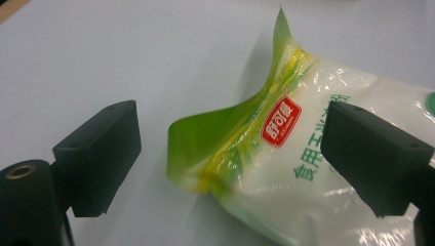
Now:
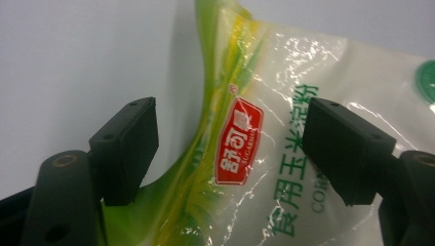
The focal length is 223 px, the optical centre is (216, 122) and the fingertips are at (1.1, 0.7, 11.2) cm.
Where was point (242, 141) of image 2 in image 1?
[282, 121]
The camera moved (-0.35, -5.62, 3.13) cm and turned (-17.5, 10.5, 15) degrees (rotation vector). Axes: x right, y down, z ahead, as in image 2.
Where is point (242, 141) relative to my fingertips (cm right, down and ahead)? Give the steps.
Match in image 1: (282, 121)
Lens distortion: small
Corrected for the turn = (282, 121) rotated by (17.5, -10.5, -15) degrees = (230, 40)
Disparity in y = 40 - 141 = -101 px
Pixels from centre = 40 - 122 = -82 px
Depth = (focal length * move down - pixels from centre * move ahead) / disparity = (223 * (-5.62) - (-82) * 3.13) / (-101) = (-1253.26 - (-256.66)) / (-101) = -996.6 / (-101) = 9.9 cm
Right of the camera = (x - centre x) * depth / focal length = (242 - 216) * 9.9 / 223 = 1.2 cm
Down from the camera = (y - centre y) * depth / focal length = (141 - 122) * 9.9 / 223 = 0.8 cm
Offset = (right, down, depth) - fingertips = (1.2, 0.8, 9.9) - (1.1, 0.7, 11.2) = (0.1, 0.1, -1.3) cm
Between the fingers? yes
